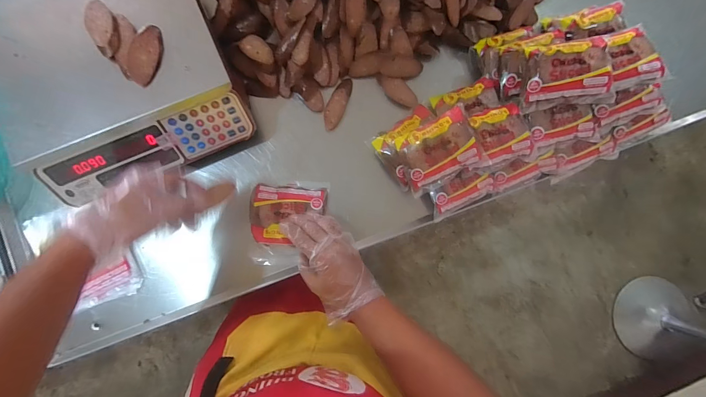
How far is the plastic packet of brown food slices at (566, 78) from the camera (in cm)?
52.3
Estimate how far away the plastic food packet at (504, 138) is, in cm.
54.5
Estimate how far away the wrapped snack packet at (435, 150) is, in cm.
53.9
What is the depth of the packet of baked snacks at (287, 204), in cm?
57.6
